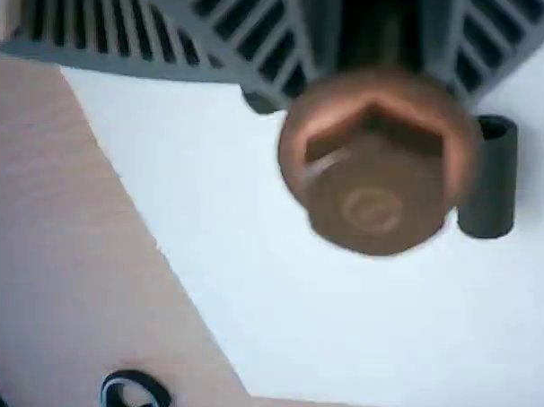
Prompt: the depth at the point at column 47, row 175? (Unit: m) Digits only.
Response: 0.199

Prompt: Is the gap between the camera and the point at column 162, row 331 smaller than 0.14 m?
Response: No

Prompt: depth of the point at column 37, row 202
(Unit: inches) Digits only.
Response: 7.8

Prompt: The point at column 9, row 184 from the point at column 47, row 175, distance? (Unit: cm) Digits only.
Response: 1.7

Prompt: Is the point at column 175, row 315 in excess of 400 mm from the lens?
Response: No

